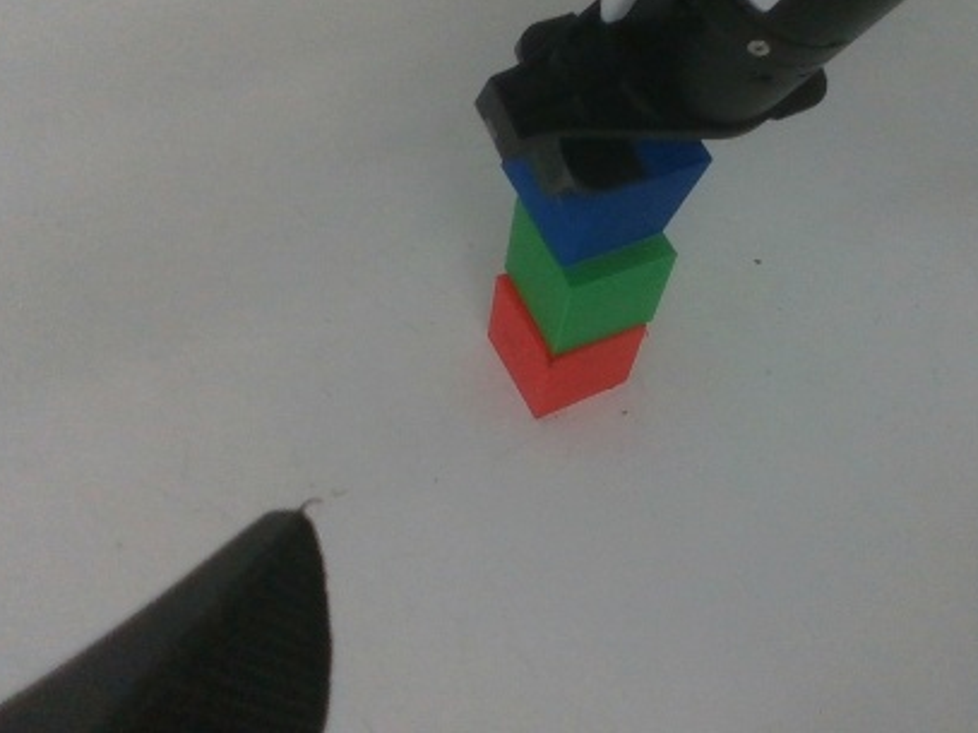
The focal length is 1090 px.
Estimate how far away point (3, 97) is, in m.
0.549
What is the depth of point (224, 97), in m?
0.570
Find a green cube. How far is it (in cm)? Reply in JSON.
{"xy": [592, 299], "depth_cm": 43.0}
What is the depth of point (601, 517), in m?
0.472
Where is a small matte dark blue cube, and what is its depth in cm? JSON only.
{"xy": [592, 224], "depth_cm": 38.7}
